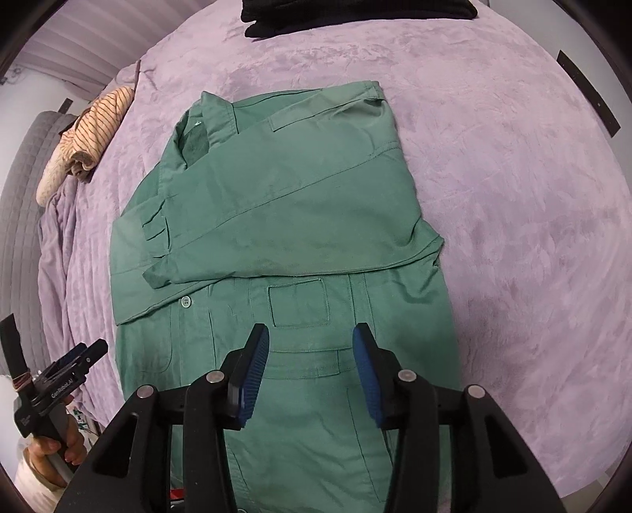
I want the depth gap: how far behind the patch pocket at (298, 302) is point (122, 334)? 10.4 centimetres.
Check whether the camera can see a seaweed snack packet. No.
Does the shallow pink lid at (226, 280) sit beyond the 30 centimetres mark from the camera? Not in frame.
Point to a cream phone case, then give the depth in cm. Not visible.
